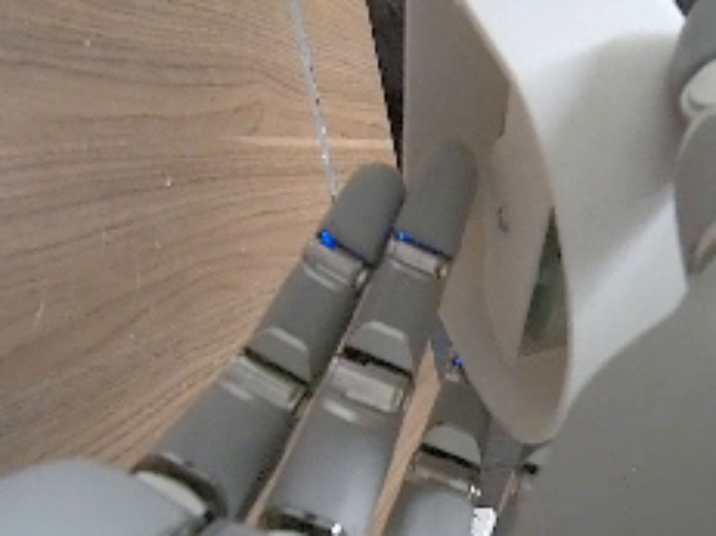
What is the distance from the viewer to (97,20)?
0.397 m

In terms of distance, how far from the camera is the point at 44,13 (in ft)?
1.190

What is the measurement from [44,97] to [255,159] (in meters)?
0.190

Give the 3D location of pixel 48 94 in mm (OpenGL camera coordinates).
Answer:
(-134, 67, -355)

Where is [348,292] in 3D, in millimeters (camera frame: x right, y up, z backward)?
(-1, -5, -130)

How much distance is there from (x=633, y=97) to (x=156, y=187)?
33.3 cm

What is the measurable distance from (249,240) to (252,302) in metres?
0.040

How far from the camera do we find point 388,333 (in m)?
0.121

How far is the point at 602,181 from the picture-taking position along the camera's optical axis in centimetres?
11.5

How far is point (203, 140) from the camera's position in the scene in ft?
1.537

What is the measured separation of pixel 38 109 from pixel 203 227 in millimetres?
120

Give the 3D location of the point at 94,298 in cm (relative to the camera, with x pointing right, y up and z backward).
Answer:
(-12.0, -1.7, -35.3)

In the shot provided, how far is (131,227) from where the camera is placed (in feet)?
1.277

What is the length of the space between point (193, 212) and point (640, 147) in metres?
0.358

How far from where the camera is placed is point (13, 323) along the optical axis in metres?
0.308

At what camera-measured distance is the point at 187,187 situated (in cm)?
44.4

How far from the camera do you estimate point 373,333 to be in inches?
4.77

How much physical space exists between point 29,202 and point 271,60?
287mm
